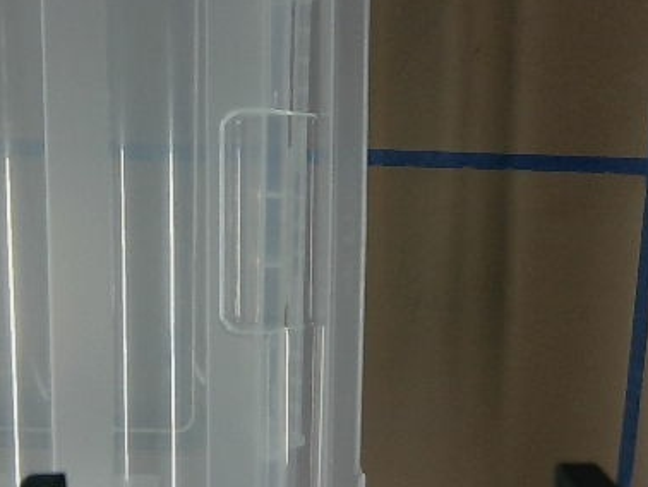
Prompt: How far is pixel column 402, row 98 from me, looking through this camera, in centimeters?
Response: 47.8

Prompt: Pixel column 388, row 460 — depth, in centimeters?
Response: 52.3

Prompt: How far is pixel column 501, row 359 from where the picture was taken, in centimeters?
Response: 51.6

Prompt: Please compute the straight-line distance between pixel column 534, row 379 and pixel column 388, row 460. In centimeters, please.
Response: 10.5

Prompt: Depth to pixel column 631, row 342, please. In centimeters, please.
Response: 52.2

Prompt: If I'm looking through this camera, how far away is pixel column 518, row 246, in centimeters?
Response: 50.3

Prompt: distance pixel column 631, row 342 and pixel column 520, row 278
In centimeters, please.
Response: 8.3

